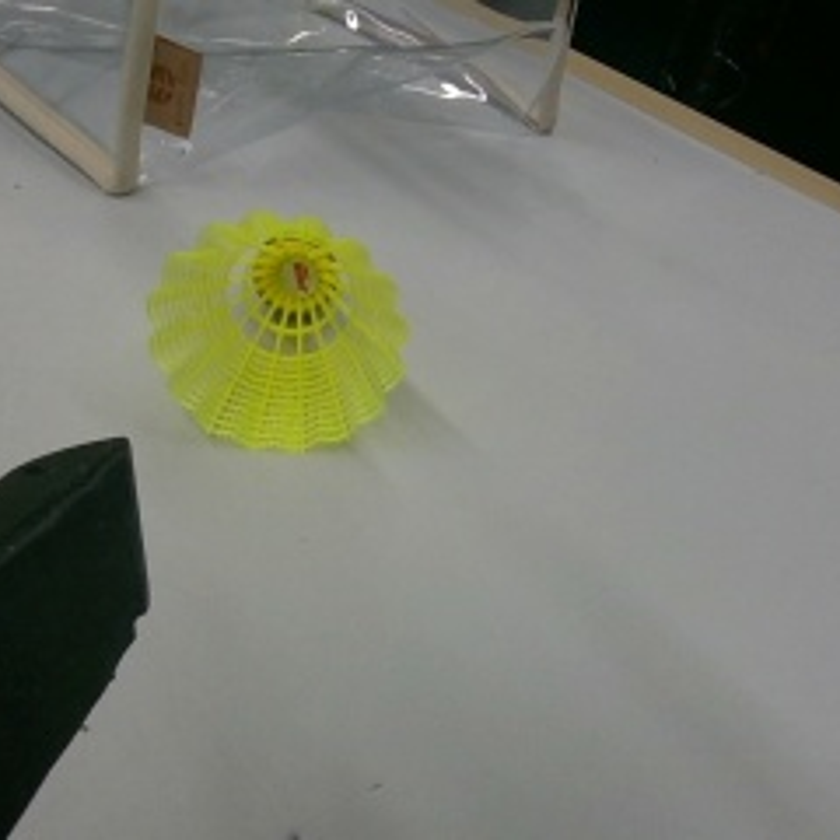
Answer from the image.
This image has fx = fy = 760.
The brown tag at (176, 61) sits 11in from the camera.
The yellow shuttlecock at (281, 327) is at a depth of 9in.
